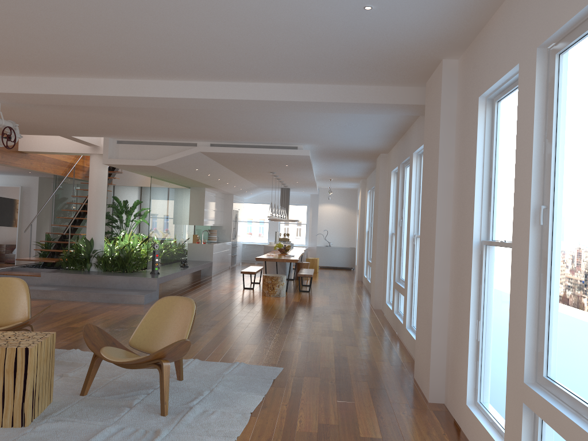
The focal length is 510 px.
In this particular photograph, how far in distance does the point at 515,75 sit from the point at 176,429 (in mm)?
3057

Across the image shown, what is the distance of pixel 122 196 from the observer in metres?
14.0

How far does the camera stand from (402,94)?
5.00 meters

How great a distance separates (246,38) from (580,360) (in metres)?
3.07

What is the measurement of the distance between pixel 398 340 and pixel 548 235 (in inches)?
165

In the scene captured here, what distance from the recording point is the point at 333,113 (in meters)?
5.90

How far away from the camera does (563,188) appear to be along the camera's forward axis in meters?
2.38

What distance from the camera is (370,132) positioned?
6.95 m

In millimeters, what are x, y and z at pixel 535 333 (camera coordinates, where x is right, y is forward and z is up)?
(1204, 2540, -566)

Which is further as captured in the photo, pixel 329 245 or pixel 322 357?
pixel 329 245

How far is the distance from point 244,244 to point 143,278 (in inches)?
371

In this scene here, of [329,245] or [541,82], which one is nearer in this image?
[541,82]

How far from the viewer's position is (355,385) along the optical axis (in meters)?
4.51

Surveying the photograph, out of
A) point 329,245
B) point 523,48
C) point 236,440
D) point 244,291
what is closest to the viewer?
point 523,48

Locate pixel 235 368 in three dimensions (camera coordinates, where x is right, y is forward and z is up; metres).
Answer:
(-0.55, 4.79, -1.40)

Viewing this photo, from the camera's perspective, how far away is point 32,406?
3375 mm

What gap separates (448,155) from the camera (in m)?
4.14

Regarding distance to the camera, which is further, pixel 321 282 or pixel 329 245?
pixel 329 245

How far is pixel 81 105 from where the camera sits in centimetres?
569

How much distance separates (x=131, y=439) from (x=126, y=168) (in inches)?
258

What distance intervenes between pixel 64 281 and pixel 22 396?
6099 millimetres

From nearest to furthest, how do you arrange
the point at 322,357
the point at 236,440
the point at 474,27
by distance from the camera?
the point at 236,440 → the point at 474,27 → the point at 322,357

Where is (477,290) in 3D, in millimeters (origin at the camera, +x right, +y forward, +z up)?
(1266, 3514, -485)
